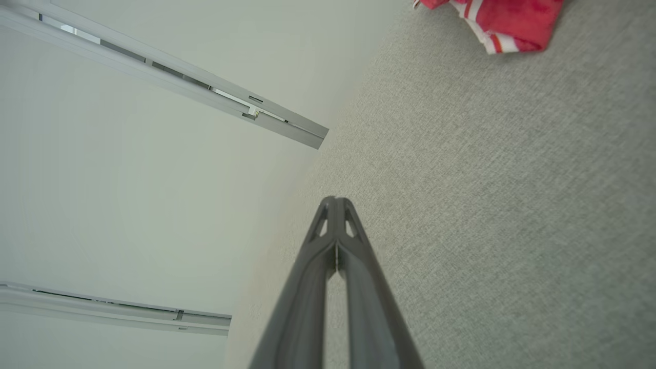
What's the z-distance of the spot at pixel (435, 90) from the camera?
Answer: 20.7 centimetres
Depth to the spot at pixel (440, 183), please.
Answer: 17.4 centimetres
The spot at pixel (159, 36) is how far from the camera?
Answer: 49.5 centimetres
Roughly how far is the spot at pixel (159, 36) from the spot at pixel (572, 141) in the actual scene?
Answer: 65.7 centimetres
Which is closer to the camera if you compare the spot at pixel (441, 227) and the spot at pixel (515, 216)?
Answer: the spot at pixel (515, 216)
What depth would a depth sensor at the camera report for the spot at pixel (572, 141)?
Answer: 11.6 centimetres
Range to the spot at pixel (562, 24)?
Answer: 13.3 centimetres
